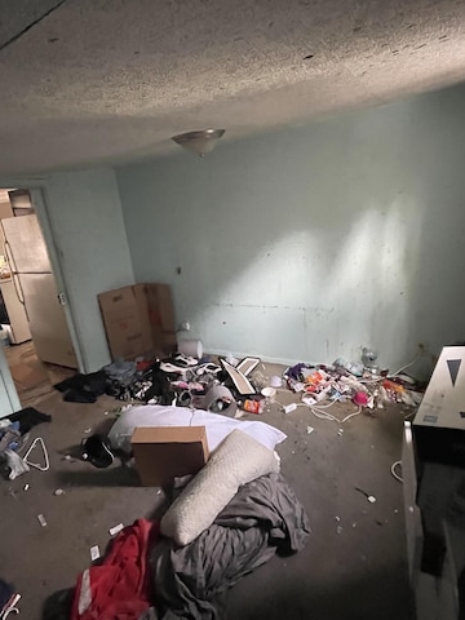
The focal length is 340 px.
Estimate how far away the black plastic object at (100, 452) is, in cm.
244.7
